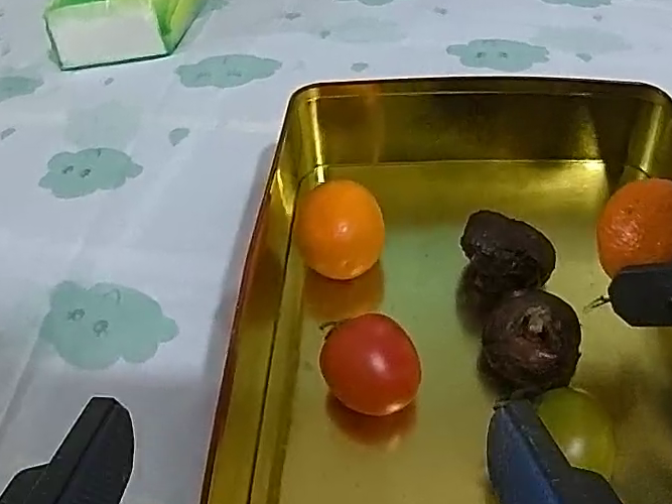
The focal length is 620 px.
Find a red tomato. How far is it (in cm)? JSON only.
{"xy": [368, 360], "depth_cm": 19.2}
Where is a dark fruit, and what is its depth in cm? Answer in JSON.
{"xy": [531, 337], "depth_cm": 19.2}
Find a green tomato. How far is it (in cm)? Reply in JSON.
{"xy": [569, 414], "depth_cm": 16.2}
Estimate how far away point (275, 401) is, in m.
0.21
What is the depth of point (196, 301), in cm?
25.3
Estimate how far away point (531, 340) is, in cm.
19.3
